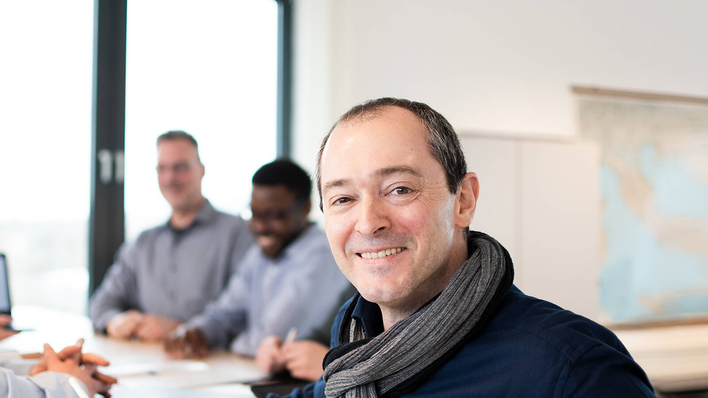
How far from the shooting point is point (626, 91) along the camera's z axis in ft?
12.7

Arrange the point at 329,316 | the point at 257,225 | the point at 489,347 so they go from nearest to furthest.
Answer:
1. the point at 489,347
2. the point at 329,316
3. the point at 257,225

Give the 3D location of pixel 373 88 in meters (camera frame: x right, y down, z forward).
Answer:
(0.12, -0.66, 3.16)

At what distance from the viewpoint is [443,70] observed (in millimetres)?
3365

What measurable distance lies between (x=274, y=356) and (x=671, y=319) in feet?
11.5

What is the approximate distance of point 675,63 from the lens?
407 cm

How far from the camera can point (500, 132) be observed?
3.52 m

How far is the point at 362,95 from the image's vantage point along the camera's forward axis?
3133 millimetres

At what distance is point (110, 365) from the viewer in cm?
175

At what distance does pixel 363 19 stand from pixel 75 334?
2.27 metres

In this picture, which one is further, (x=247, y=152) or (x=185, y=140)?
(x=247, y=152)

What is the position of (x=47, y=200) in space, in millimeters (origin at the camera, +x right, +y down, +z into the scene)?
(-1715, 7, 2953)

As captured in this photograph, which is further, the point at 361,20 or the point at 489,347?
the point at 361,20

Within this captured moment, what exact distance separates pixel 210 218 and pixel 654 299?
3.23 m

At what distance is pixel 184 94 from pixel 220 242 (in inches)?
39.7

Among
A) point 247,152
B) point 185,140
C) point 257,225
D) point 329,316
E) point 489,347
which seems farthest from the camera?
point 247,152

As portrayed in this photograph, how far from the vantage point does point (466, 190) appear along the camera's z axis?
105 centimetres

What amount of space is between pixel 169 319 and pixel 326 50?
1.78 meters

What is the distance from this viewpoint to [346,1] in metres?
3.13

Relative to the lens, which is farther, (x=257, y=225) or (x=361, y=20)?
(x=361, y=20)

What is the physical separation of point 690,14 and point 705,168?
47.5 inches

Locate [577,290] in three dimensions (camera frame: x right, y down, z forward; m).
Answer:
(1.47, 0.60, 3.49)

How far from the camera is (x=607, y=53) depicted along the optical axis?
3.86 metres
